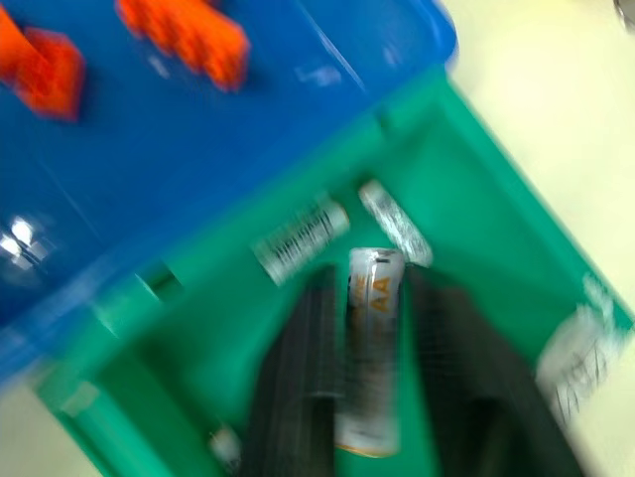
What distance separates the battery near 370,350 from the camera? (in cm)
Maybe 9.4 cm.
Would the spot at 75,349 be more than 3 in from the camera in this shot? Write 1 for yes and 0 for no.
1
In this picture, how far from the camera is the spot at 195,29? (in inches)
It's 7.0 in away.
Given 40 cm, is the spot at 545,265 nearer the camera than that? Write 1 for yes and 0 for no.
1
